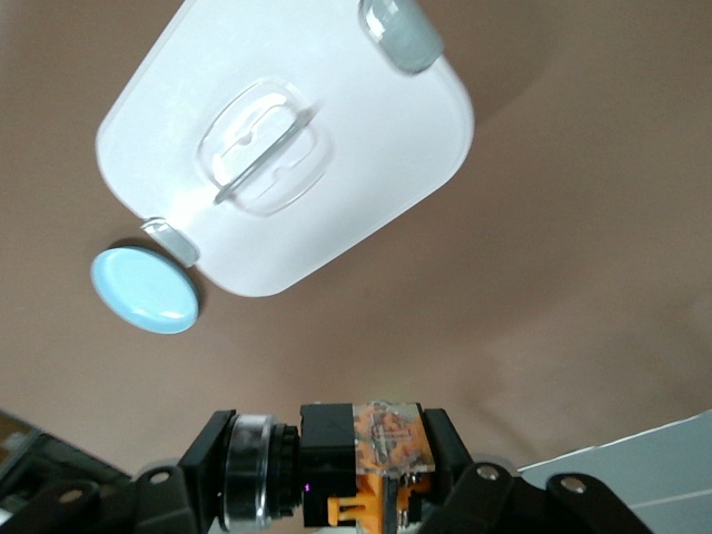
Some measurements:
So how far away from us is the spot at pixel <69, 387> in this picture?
approx. 1.023 meters
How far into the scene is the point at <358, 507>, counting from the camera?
approx. 0.129 meters
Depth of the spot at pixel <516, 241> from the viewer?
approx. 0.565 meters
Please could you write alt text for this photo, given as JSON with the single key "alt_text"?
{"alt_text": "A white container with grey clips and a light blue oval disc on a brown surface, seen above black and orange gripper parts."}
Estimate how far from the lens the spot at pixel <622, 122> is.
approx. 0.455 meters
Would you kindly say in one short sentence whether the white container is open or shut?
The white container is shut.
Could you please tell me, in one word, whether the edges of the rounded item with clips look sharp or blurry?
Sharp
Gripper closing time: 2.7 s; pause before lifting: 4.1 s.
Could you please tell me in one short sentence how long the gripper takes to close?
The gripper takes 2.7 s to close.
